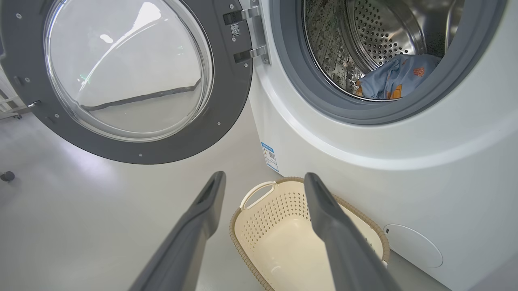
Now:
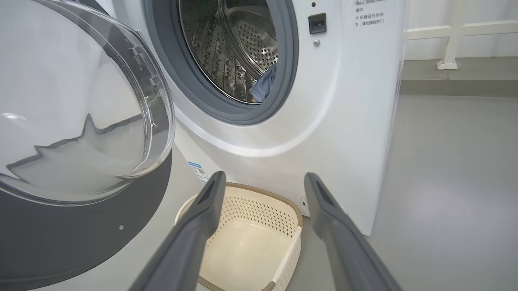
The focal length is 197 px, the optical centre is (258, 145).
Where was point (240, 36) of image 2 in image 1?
[355, 14]
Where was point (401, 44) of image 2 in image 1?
out of view
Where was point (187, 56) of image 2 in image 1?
[298, 28]
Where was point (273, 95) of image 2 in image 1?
[413, 97]
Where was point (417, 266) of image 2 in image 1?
out of view
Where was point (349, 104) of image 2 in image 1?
out of view
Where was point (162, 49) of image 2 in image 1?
[276, 15]
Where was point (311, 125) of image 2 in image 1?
[458, 150]
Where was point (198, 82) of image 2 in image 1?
[303, 61]
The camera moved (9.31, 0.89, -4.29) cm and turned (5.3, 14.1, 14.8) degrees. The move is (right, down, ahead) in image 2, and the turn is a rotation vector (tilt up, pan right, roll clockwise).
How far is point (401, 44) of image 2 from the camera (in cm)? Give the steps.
Same point in image 1: out of view, so can't triangulate
Depth ≈ 20.8 cm
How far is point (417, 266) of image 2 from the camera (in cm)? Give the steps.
Same point in image 1: out of view, so can't triangulate
Depth ≈ 37.5 cm
